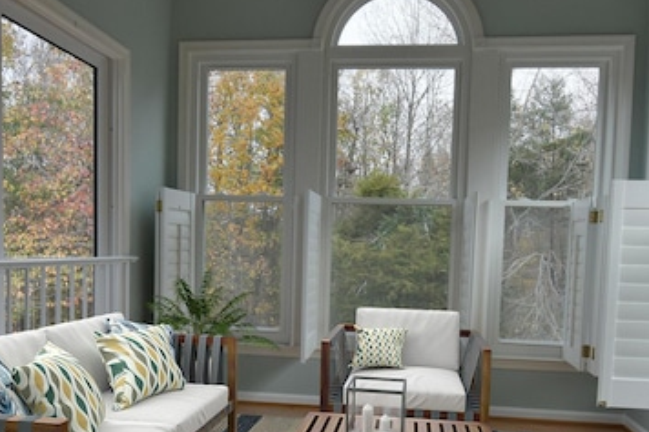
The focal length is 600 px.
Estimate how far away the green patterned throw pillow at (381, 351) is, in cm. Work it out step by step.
Edges: (354, 349), (403, 349)
Physical span ≈ 30.3 cm
Apparent span = 403 − 354 = 49 px
Distance from the camera = focal length × physical span / apparent span = 600 × 30.3 / 49 = 371.0 cm
